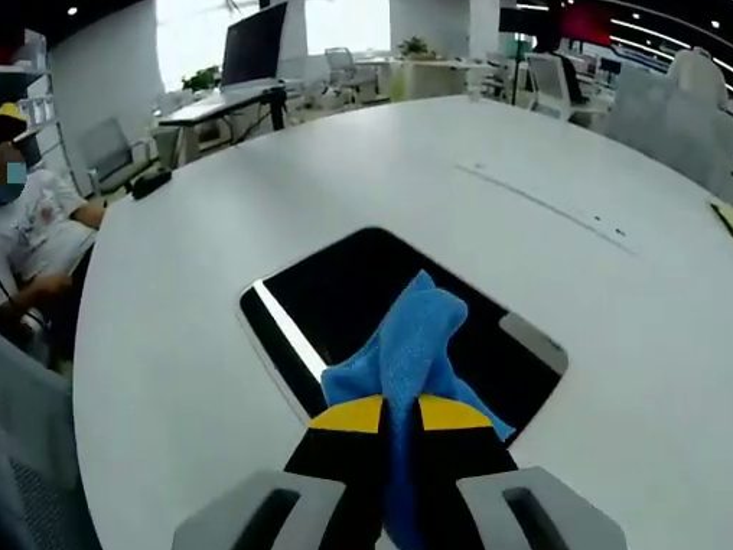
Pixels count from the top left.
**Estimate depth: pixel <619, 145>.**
58.0 cm

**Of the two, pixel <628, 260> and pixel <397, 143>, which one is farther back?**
Pixel <397, 143>

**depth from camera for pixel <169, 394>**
18.5 cm

